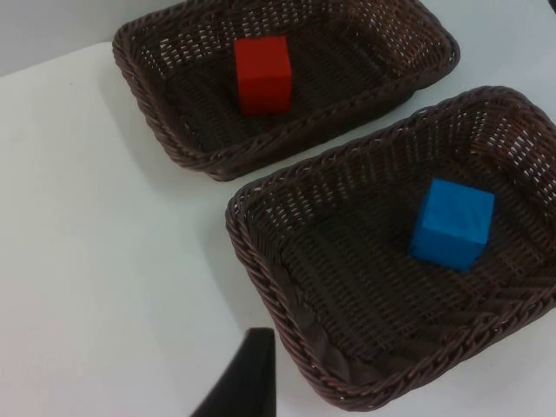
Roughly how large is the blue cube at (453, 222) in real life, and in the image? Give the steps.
Real size ≈ 6.8 cm
Edge pixels: (442, 265), (464, 185)
Size in the image = √((464 − 442)² + (265 − 185)²) = 83 px
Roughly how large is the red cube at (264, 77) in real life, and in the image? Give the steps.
Real size ≈ 6.7 cm
Edge pixels: (261, 37), (267, 111)
Size in the image = √((267 − 261)² + (111 − 37)²) = 74 px
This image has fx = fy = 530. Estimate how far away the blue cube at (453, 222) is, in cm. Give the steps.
Distance = focal length × real size ÷ size in the image = 530 × 6.8 ÷ 83 = 43.4 cm
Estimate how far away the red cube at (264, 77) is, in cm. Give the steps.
Distance = focal length × real size ÷ size in the image = 530 × 6.7 ÷ 74 = 48.0 cm
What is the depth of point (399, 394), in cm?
35.5
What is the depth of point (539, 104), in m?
0.56
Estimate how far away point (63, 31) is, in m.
0.56
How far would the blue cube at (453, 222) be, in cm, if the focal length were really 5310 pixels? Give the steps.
Distance = focal length × real size ÷ size in the image = 5310 × 6.8 ÷ 83 = 435.0 cm
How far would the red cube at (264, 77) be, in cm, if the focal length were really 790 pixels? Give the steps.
Distance = focal length × real size ÷ size in the image = 790 × 6.7 ÷ 74 = 71.5 cm
